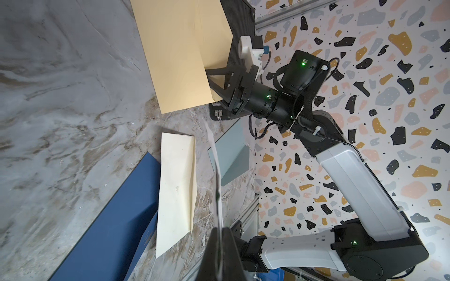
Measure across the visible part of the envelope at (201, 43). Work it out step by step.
Real span: about 16.3 cm
Edges: (146, 58), (232, 35)
Span in pixels = sqrt((232 - 146)^2 + (58 - 35)^2) = 89 px
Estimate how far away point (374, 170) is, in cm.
56.2
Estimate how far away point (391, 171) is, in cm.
54.0
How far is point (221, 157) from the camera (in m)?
0.485
